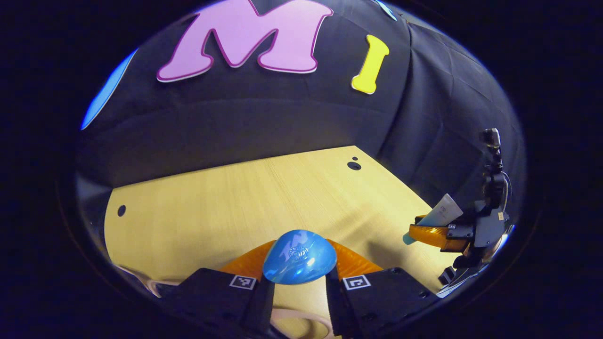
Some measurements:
- depth order point (298, 114) vs point (312, 157) - farther: point (312, 157)
- point (421, 125) distance to camera (millimeters): 553
- point (233, 192) camera range (millimeters): 361
- depth reading for point (205, 110) (millimeters): 258
- line length point (298, 114) to point (372, 81) (millimeters): 303
